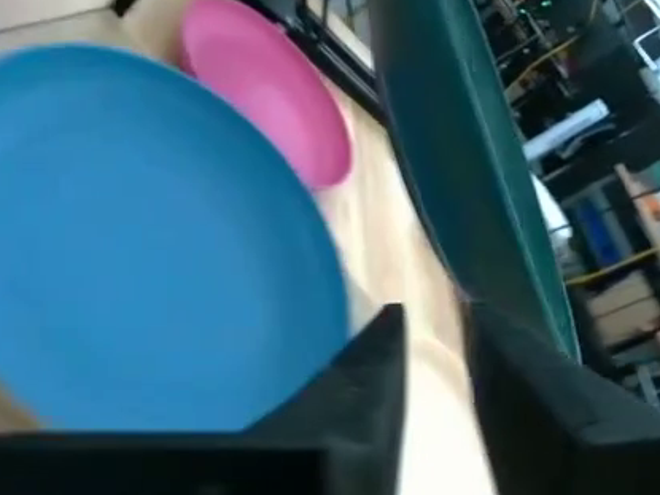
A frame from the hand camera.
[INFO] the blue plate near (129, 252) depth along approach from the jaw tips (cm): 10.5
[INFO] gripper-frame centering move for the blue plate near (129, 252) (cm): 12.3 left; 2.8 down
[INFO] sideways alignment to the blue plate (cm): 12.3 left
